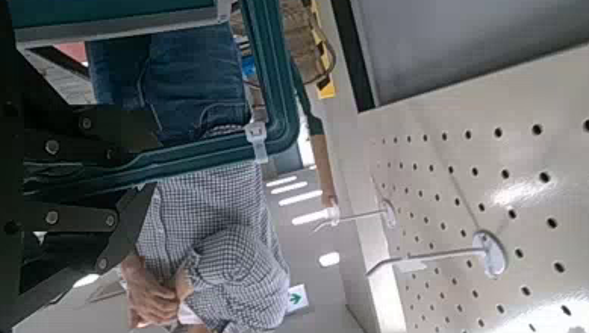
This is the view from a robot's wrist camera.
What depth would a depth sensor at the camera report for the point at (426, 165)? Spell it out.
thirty-one centimetres
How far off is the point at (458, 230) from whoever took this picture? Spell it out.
twenty-nine centimetres
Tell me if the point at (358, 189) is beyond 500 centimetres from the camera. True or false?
false
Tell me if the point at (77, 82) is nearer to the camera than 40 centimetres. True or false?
false
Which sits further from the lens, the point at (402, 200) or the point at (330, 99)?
the point at (330, 99)
